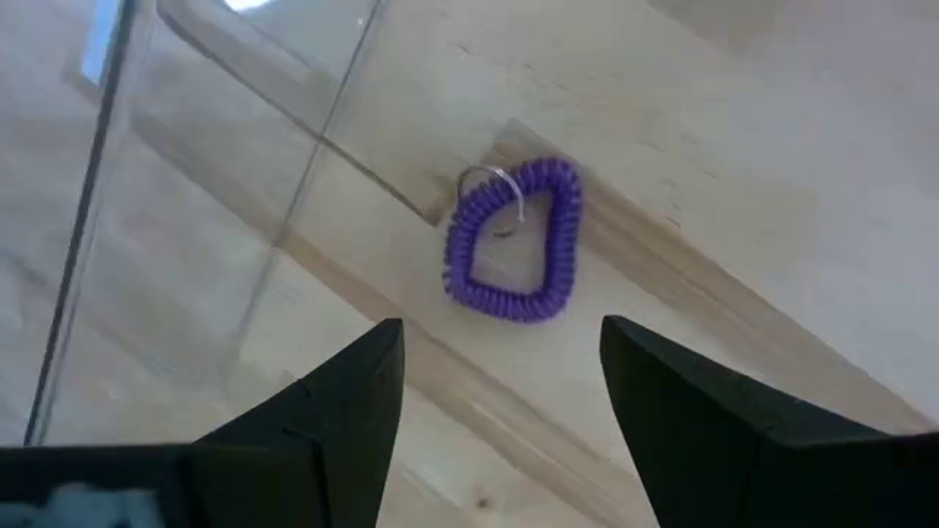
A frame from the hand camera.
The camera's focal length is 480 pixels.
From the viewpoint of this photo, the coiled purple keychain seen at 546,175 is 14 cm away.
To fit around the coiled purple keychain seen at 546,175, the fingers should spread 4 cm.
